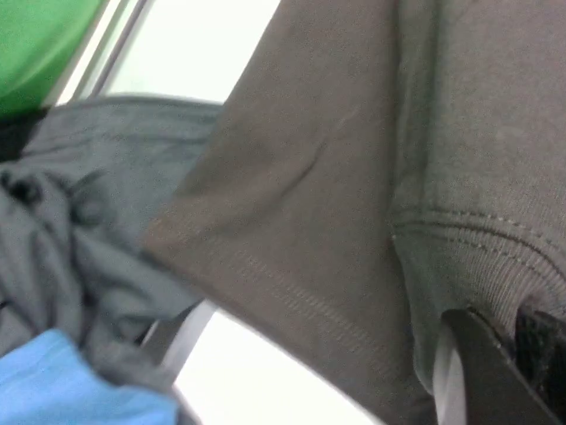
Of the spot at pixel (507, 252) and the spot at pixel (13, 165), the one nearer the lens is the spot at pixel (507, 252).
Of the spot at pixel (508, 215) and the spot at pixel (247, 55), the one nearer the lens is the spot at pixel (508, 215).
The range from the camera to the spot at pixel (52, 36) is 24.6 cm.
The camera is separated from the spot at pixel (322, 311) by 23.1 cm.
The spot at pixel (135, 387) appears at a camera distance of 21.9 cm.
